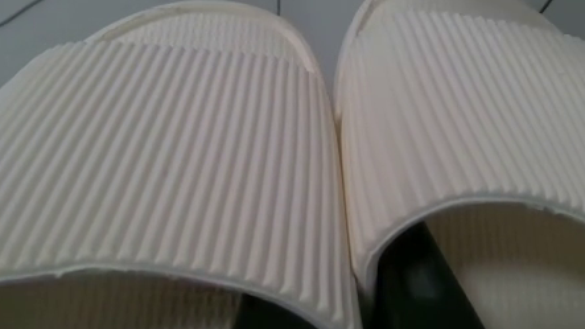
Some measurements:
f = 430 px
How far does the spot at pixel (378, 49) lie from the point of view of this shot? Use a full sentence. The spot at pixel (378, 49) lies at roughly 13.7 centimetres from the camera.
depth of the spot at pixel (577, 3)
Use a full sentence. In camera coordinates, the spot at pixel (577, 3) has a depth of 22.8 centimetres.
Could you estimate how far the spot at pixel (7, 41) is from the camera? Use a full sentence. The spot at pixel (7, 41) is at a depth of 86.0 centimetres.
Judge whether the spot at pixel (124, 8) lies more than 62 centimetres away from the camera. True or false? True
Which would the camera see as farther away: the spot at pixel (34, 33) or the spot at pixel (464, 31)? Use a full sentence. Comparing the spot at pixel (464, 31) and the spot at pixel (34, 33), the more distant object is the spot at pixel (34, 33).
depth from camera for the spot at pixel (48, 0)
Use a full sentence. Along the camera's viewing axis, the spot at pixel (48, 0) is 89.3 centimetres out.
